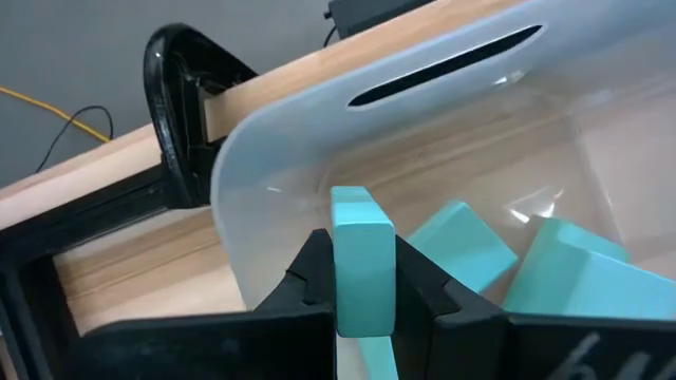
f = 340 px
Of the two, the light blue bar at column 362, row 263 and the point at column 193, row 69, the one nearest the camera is the light blue bar at column 362, row 263.
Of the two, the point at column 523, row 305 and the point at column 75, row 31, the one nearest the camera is the point at column 523, row 305.
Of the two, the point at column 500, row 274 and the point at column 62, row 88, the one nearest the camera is the point at column 500, row 274.
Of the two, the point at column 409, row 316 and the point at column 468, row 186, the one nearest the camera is the point at column 409, row 316.
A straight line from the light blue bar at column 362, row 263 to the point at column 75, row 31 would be 145.3 cm long.
